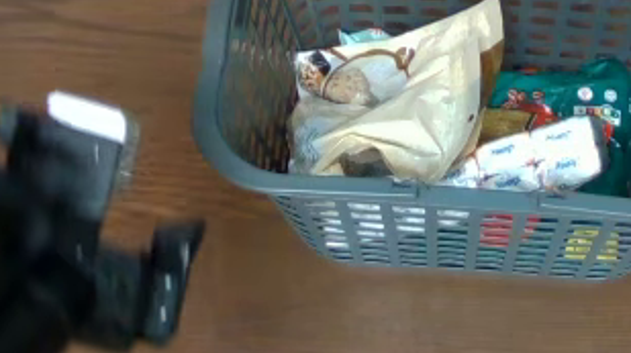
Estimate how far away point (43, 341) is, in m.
0.45
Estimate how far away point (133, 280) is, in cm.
49.4
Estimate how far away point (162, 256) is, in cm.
51.6
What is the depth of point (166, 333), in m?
0.53
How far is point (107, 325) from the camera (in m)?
0.51
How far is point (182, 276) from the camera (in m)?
0.52
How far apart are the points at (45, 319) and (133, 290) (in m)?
0.06
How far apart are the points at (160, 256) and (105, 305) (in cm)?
3.9
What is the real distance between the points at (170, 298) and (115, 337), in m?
0.04
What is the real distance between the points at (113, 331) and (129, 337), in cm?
0.9
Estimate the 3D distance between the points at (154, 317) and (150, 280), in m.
0.02
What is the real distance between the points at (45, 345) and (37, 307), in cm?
1.9
